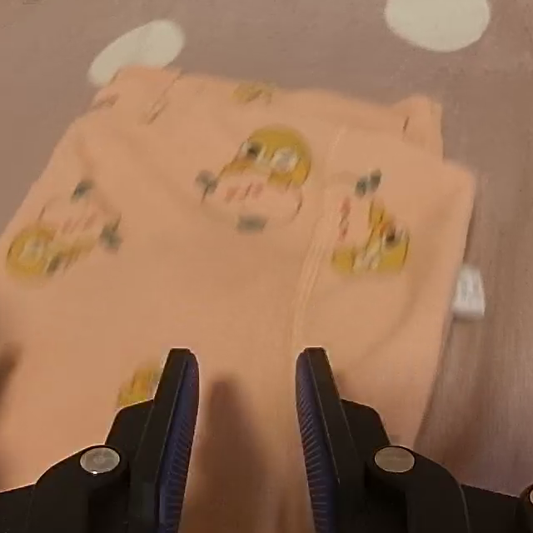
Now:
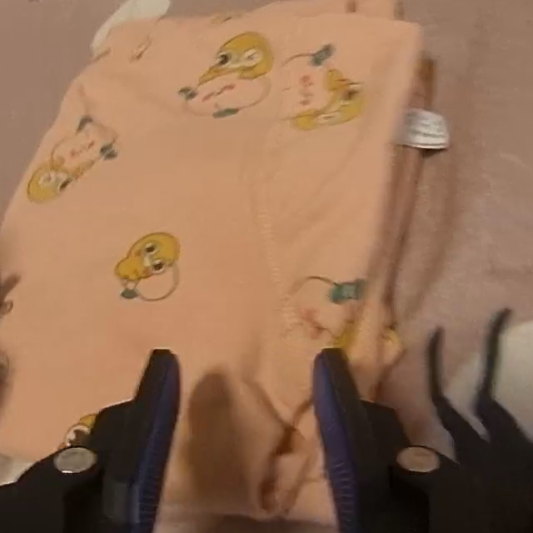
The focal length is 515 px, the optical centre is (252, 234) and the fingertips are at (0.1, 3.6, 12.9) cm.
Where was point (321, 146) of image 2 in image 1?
[365, 304]
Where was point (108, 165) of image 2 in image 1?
[110, 257]
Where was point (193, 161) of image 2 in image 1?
[214, 281]
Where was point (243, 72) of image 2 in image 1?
[274, 176]
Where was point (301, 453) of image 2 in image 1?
out of view
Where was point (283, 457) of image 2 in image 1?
out of view
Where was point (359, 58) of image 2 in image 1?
[410, 200]
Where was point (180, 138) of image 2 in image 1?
[197, 245]
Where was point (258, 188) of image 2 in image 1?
[289, 337]
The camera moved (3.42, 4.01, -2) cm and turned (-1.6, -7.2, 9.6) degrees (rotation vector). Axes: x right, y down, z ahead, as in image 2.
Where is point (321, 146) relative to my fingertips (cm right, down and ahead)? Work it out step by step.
In image 1: (365, 304)
Lens distortion: small
Corrected for the turn = (365, 304) rotated by (1.6, 7.2, -9.6) degrees = (444, 266)
Parallax in x = 444 − 321 = 123 px
Pixels from centre = 444 − 252 = 192 px
Depth = (focal length × move right − pixels from centre × move ahead) / parallax = (515 × 3.42 − 192 × (-2)) / 123 = (1761.3 − (-384)) / 123 = 2145.3 / 123 = 17.4 cm
Right of the camera = (x − centre x) × depth / focal length = (321 − 252) × 17.4 / 515 = 2.3 cm
Down from the camera = (y − centre y) × depth / focal length = (146 − 234) × 17.4 / 515 = -3.0 cm
Offset = (right, down, depth) − fingertips = (2.3, -3.0, 17.4) − (0.1, 3.6, 12.9) = (2.2, -6.6, 4.5) cm
Between the fingers? no
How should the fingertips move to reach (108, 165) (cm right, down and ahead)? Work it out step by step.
In image 1: (110, 257)
Lens distortion: small
Corrected for the turn = (110, 257) rotated by (1.6, 7.2, -9.6) degrees = (182, 260)
Parallax in y = 260 − 165 = 95 px
Pixels from centre = 260 − 234 = 26 px
Depth = (focal length × move down − pixels from centre × move ahead) / parallax = (515 × 4.01 − 26 × (-2)) / 95 = (2065.15 − (-52)) / 95 = 2117.15 / 95 = 22.3 cm
Right of the camera ≈ -6.5 cm
Down from the camera ≈ -3.1 cm
Offset = (right, down, depth) − fingertips = (-6.5, -3.1, 22.3) − (0.1, 3.6, 12.9) = (-6.6, -6.7, 9.4) cm
Between the fingers? no
